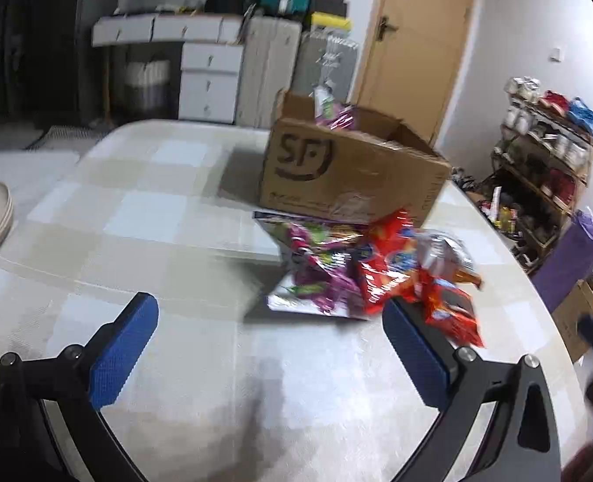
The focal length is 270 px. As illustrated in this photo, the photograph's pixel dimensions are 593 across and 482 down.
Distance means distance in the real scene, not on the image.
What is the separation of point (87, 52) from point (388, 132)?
205.9 centimetres

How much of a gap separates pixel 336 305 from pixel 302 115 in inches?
12.54

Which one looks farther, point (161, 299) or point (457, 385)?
point (161, 299)

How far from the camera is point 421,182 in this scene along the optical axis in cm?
29.2

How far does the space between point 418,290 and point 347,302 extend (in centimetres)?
7.7

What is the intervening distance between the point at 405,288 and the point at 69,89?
2.335 meters

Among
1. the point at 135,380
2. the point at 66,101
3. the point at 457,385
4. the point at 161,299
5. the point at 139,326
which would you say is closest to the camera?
the point at 457,385

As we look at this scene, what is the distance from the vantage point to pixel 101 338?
0.211 ft

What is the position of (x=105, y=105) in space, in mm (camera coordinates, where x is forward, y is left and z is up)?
(1437, 1427, 1007)

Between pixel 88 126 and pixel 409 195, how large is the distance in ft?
7.171

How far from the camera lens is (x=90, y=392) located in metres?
0.046

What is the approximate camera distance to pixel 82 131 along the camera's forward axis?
4.740 ft

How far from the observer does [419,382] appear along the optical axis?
0.252 feet

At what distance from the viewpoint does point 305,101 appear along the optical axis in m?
0.383

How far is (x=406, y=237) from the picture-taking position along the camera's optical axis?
23.0 centimetres

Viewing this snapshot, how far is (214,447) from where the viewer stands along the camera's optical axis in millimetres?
118

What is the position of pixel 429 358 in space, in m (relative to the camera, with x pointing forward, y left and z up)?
(0.072, -0.043, -0.038)

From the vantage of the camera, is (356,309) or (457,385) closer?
(457,385)

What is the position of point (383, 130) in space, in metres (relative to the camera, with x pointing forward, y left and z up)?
(0.404, -0.148, 0.181)

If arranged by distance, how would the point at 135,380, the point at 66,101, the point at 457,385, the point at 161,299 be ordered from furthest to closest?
the point at 66,101 → the point at 161,299 → the point at 135,380 → the point at 457,385

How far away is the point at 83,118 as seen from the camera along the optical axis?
1.371m

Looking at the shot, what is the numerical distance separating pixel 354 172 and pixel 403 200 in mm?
76
